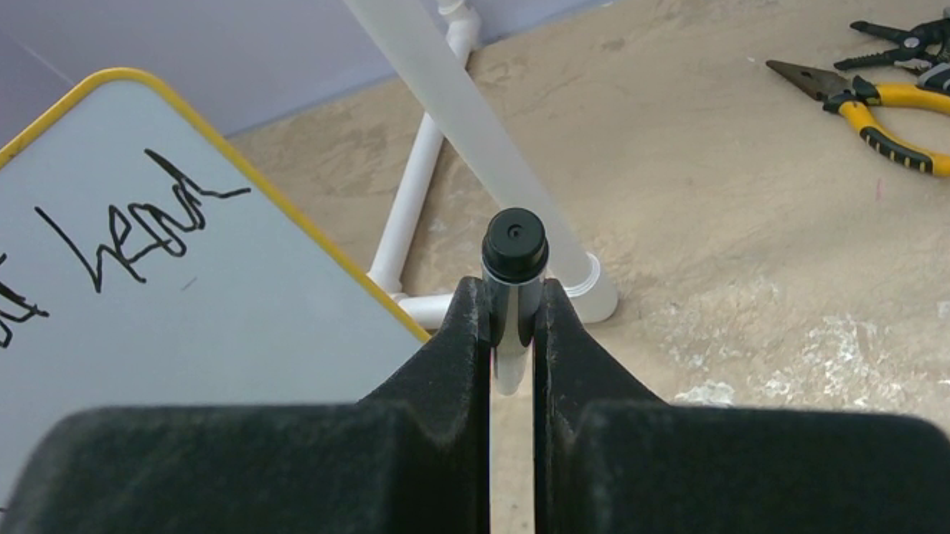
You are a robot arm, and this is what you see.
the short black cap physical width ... 10 mm
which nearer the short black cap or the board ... The short black cap
